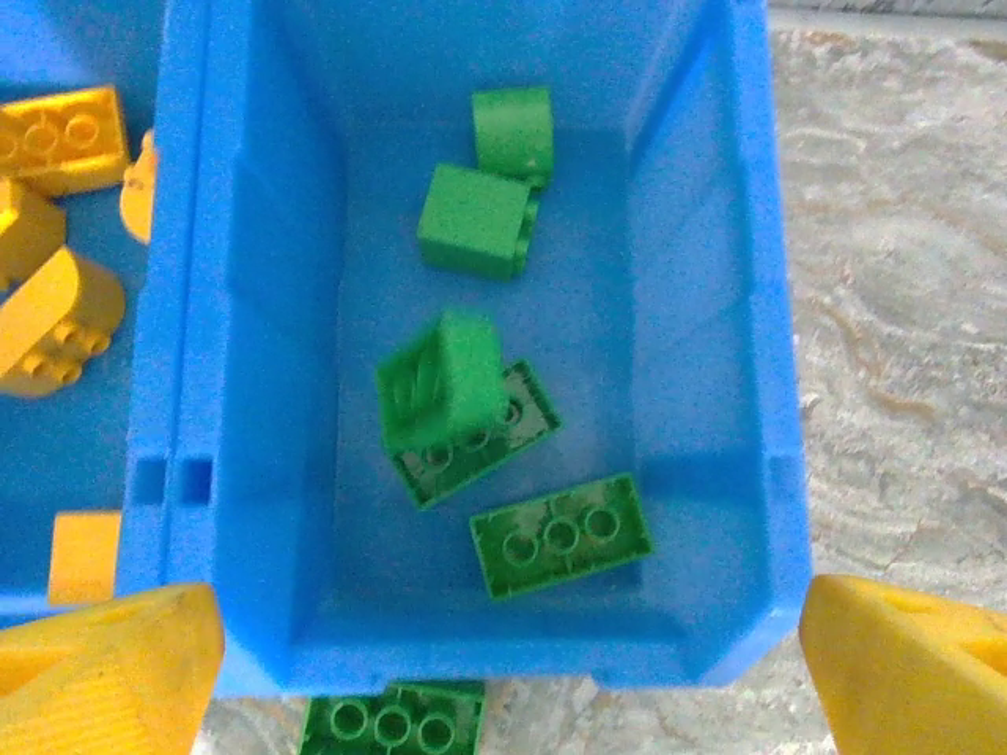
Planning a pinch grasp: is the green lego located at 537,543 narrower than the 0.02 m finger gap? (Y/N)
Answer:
N
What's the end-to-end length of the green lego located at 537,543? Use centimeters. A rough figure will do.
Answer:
6 cm
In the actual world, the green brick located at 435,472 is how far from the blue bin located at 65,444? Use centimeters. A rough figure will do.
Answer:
15 cm
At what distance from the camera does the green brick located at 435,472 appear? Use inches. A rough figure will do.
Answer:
9 in
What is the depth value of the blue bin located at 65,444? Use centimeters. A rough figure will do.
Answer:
25 cm
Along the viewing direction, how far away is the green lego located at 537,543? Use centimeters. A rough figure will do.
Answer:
23 cm
